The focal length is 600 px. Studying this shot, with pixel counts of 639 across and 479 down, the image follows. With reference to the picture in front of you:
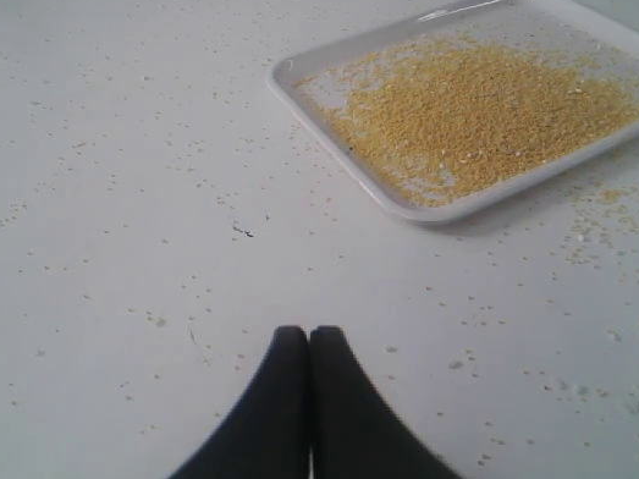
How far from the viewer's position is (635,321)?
0.938 ft

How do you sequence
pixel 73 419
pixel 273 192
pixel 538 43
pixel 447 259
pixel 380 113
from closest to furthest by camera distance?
pixel 73 419 < pixel 447 259 < pixel 273 192 < pixel 380 113 < pixel 538 43

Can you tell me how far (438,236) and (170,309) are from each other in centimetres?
14.4

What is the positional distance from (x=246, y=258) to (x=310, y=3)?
0.988ft

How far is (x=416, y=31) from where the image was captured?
46.7cm

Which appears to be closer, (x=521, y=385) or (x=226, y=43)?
(x=521, y=385)

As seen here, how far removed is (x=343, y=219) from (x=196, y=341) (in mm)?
107

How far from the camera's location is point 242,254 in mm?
317

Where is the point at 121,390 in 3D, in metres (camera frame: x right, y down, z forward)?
(-0.086, 0.066, 0.264)

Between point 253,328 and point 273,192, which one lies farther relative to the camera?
point 273,192

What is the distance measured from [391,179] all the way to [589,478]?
18.2 centimetres

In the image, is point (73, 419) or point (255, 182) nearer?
point (73, 419)

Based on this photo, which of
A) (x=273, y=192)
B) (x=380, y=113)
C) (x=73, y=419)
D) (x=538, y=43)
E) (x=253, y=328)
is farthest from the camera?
(x=538, y=43)

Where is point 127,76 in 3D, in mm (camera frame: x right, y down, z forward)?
(-144, -123, 444)

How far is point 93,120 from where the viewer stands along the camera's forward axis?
40.6 centimetres

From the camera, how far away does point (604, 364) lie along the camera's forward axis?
27.1 centimetres

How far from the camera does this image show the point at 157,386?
10.43 inches

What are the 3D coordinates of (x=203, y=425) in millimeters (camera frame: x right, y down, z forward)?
(-48, 77, 253)

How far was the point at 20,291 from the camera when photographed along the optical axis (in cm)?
30.2

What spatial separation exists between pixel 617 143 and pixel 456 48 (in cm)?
14.2

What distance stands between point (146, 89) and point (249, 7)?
0.469ft

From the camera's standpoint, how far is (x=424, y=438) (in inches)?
9.80

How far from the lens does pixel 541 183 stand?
0.352 meters
